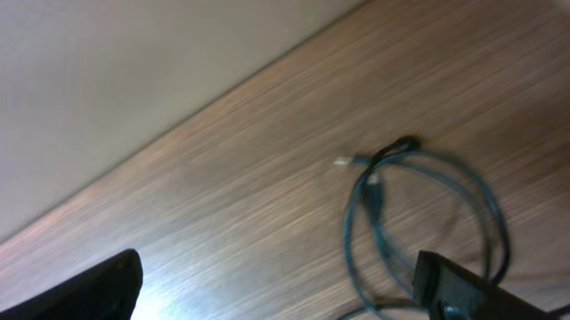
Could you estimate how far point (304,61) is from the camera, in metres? 0.345 metres
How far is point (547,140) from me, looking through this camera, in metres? 0.271 metres
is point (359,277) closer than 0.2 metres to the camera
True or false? false
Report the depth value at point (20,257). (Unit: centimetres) 36.4 centimetres
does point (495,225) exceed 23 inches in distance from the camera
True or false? false
